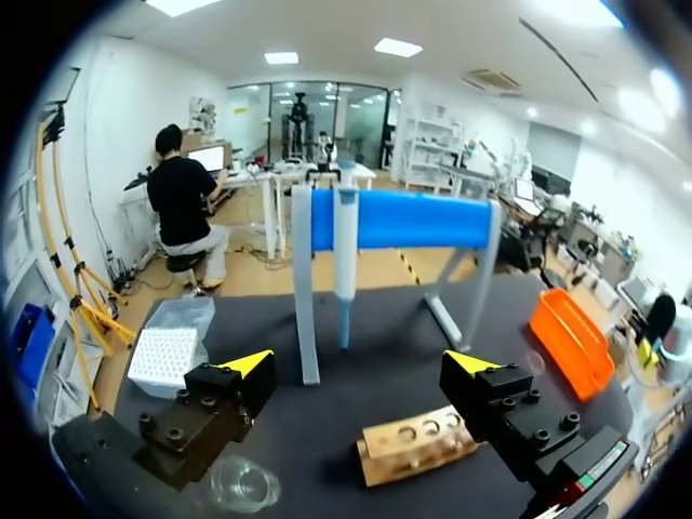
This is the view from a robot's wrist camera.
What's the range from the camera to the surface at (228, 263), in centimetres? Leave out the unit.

181.4

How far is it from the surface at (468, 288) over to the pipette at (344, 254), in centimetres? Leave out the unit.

45.5

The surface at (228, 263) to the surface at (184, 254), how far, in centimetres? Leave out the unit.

58.9

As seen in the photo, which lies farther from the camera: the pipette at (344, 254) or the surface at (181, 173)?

surface at (181, 173)

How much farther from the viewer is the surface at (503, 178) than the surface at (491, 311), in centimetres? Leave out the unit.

172.9

